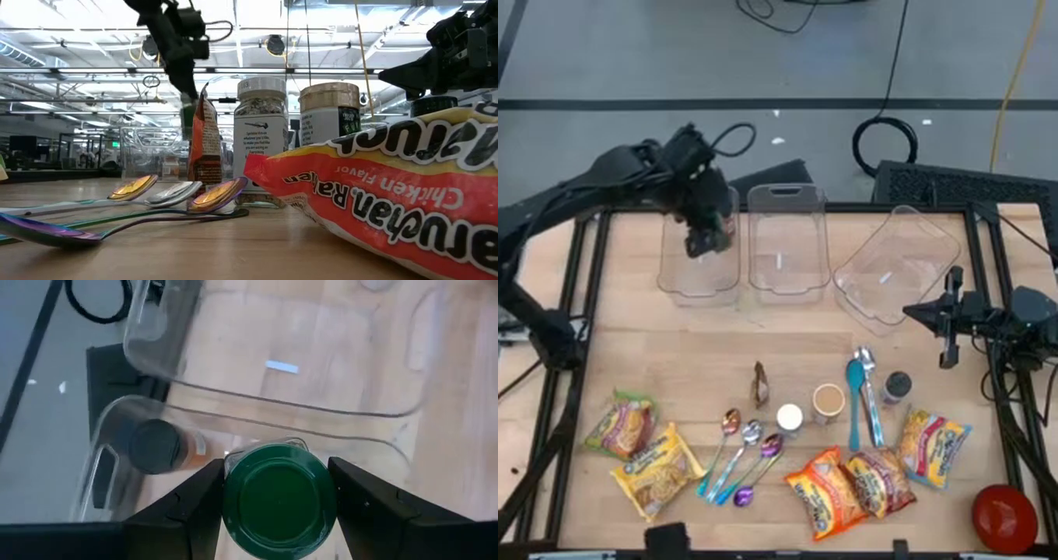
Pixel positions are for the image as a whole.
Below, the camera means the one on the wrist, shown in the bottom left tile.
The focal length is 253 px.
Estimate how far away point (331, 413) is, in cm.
30.0
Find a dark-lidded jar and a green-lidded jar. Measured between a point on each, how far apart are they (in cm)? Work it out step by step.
Dark-lidded jar: pixel (156, 445), depth ~ 19.7 cm
Green-lidded jar: pixel (281, 502), depth ~ 9.0 cm
Difference in the image plane ~ 8.6 cm
Depth difference = 19.7 - 9.0 = 10.7 cm
Straight-line distance = sqrt(difference in the image plane**2 + depth difference**2) = sqrt(8.6**2 + 10.7**2) = 13.7 cm
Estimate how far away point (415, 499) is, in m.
0.067
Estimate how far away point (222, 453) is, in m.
0.302
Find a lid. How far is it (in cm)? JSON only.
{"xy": [233, 512], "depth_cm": 9.2}
